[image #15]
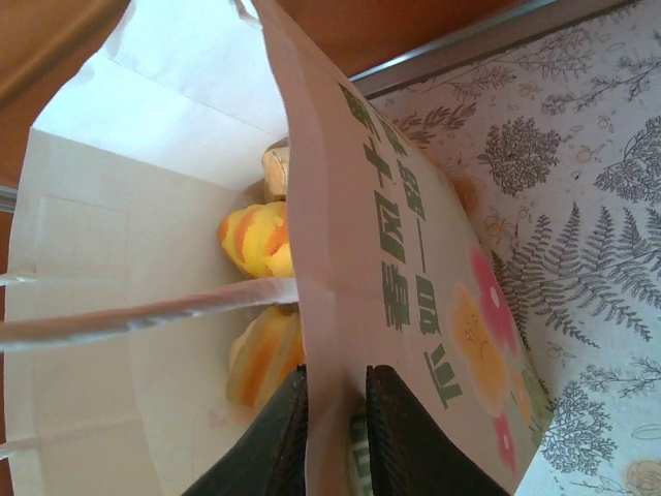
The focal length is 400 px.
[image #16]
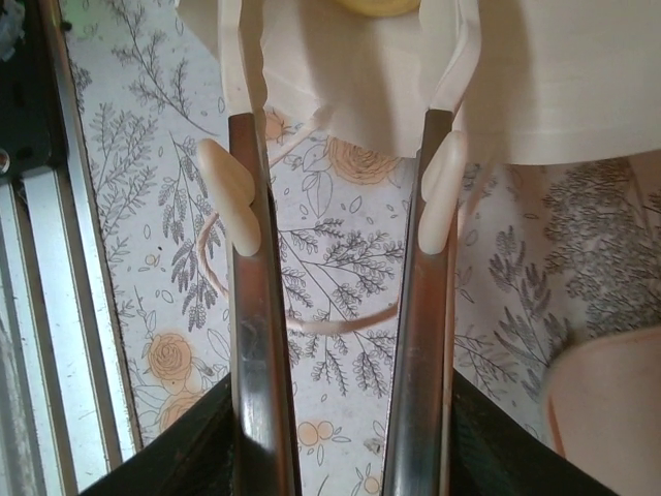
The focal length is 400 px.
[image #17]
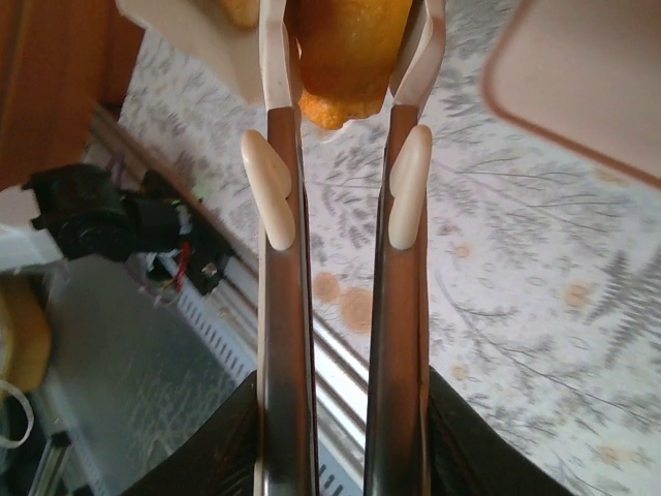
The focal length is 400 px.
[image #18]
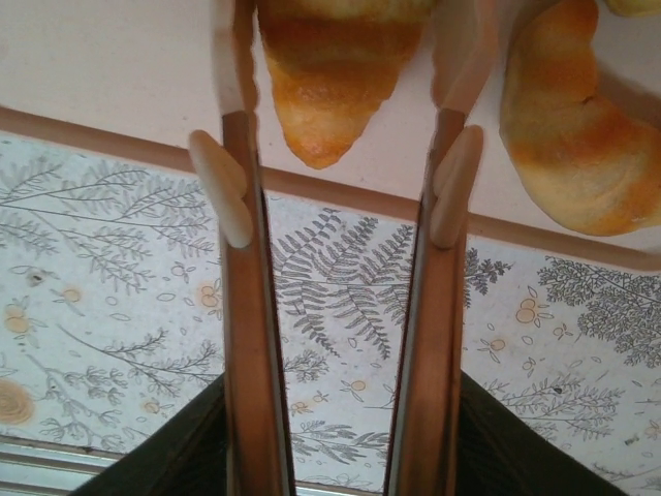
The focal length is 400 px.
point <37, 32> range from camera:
16.9 cm.
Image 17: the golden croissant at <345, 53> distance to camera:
11.8 cm.
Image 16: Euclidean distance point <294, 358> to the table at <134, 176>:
13.9 cm.
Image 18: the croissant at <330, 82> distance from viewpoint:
13.4 cm.
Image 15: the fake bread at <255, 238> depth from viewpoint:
21.9 cm.
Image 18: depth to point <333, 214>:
20.4 cm.
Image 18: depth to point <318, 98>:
13.7 cm.
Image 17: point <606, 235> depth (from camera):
24.0 cm.
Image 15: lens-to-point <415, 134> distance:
36.8 cm.
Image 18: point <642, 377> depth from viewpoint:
24.9 cm.
